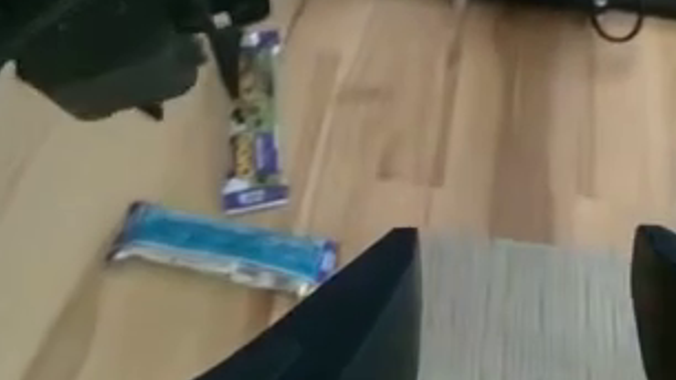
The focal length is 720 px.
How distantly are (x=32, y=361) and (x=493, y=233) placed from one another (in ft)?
0.903

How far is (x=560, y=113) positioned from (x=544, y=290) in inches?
5.29

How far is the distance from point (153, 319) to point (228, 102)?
15.6cm

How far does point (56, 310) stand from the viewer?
45.2 cm

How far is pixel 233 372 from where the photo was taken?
2.71 inches

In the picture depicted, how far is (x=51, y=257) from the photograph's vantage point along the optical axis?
1.535ft

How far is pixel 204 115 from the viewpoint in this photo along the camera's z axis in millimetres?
512

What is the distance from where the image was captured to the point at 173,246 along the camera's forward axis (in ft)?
1.471

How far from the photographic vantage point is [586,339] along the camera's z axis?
41.8 cm

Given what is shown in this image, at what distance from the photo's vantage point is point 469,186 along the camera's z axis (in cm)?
47.2

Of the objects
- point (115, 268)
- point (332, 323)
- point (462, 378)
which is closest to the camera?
point (332, 323)

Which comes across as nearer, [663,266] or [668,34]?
[663,266]

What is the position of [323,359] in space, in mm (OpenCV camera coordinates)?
(-1, 16, 69)

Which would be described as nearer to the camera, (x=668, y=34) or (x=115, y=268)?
(x=115, y=268)

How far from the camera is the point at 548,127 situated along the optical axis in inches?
19.27

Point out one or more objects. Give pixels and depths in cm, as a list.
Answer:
- Chewy bar (255,120): 48.8 cm
- blue bar (219,246): 44.7 cm

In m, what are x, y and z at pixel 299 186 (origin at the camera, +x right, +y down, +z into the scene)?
(-0.023, -0.003, 0.481)

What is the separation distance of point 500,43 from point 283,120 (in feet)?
0.565
